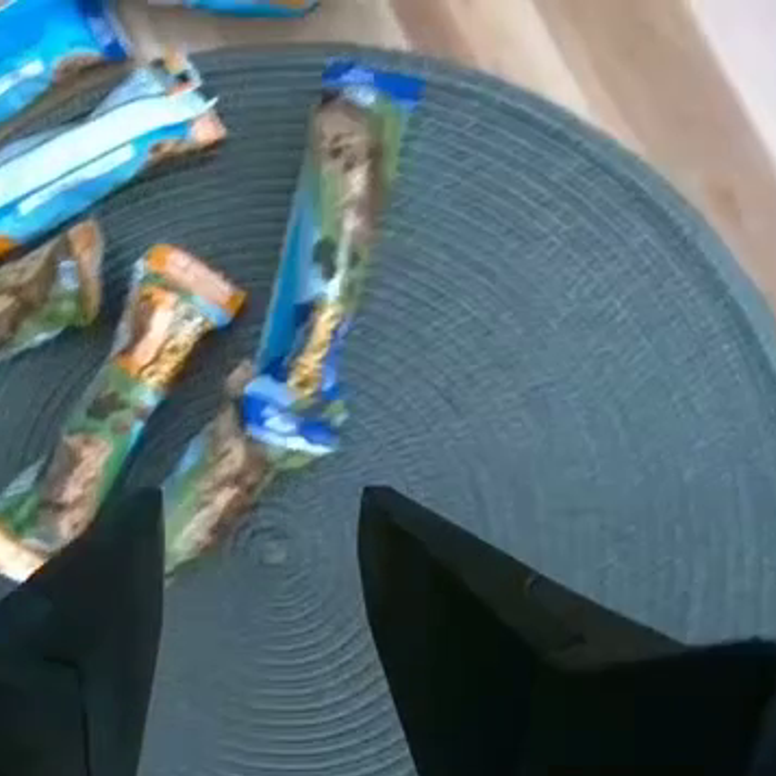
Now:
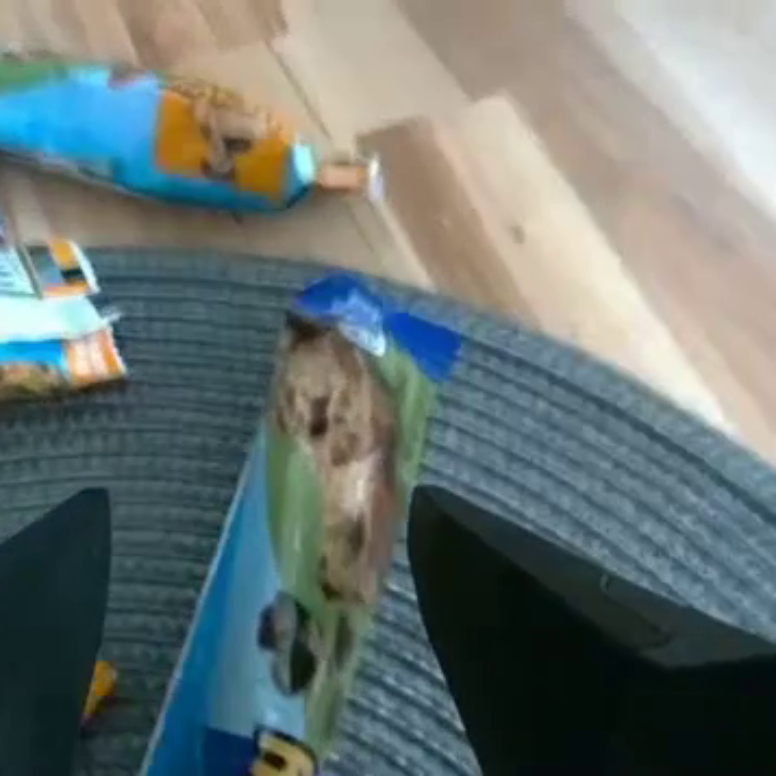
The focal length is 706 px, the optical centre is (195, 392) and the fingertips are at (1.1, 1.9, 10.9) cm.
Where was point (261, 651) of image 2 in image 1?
[314, 265]
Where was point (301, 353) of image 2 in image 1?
[324, 112]
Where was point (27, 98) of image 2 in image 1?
out of view
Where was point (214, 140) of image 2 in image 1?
out of view
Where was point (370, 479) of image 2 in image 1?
[365, 175]
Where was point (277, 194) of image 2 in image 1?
[302, 4]
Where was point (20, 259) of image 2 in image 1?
[150, 72]
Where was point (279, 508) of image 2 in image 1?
[318, 198]
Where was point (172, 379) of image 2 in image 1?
[254, 133]
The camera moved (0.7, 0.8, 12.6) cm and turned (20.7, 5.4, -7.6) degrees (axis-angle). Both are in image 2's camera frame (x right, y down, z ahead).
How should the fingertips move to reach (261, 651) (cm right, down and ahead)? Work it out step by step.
Same point in image 1: (314, 265)
Lens distortion: small
Corrected for the turn = (314, 265) rotated by (-20.7, -5.4, 7.6) degrees = (245, 535)
Parallax in y = 535 - 651 = -116 px
Pixels from centre = 535 - 392 = 143 px
Depth = (focal length * move down - pixels from centre * move ahead) / parallax = (706 * 0.8 - 143 * 12.6) / (-116) = (564.8 - 1801.8) / (-116) = -1237 / (-116) = 10.7 cm
Right of the camera = (x - centre x) * depth / focal length = (261 - 195) * 10.7 / 706 = 1.0 cm
Down from the camera = (y - centre y) * depth / focal length = (651 - 392) * 10.7 / 706 = 3.9 cm
Offset = (right, down, depth) - fingertips = (1.0, 3.9, 10.7) - (1.1, 1.9, 10.9) = (-0.1, 2.0, -0.2) cm
If I closed now, would that point be between the fingertips? no
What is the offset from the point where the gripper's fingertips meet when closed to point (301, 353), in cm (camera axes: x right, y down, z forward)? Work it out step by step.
Same point in image 1: (324, 112)
Lens distortion: small
Corrected for the turn = (324, 112) rotated by (-20.7, -5.4, 7.6) degrees = (266, 395)
Parallax in y = 395 - 353 = 42 px
Pixels from centre = 395 - 392 = 3 px
Depth = (focal length * move down - pixels from centre * move ahead) / parallax = (706 * 0.8 - 3 * 12.6) / 42 = (564.8 - 37.8) / 42 = 527 / 42 = 12.5 cm
Right of the camera = (x - centre x) * depth / focal length = (301 - 195) * 12.5 / 706 = 1.9 cm
Down from the camera = (y - centre y) * depth / focal length = (353 - 392) * 12.5 / 706 = -0.7 cm
Offset = (right, down, depth) - fingertips = (1.9, -0.7, 12.5) - (1.1, 1.9, 10.9) = (0.8, -2.6, 1.6) cm
If I closed now, would that point be between the fingertips? no
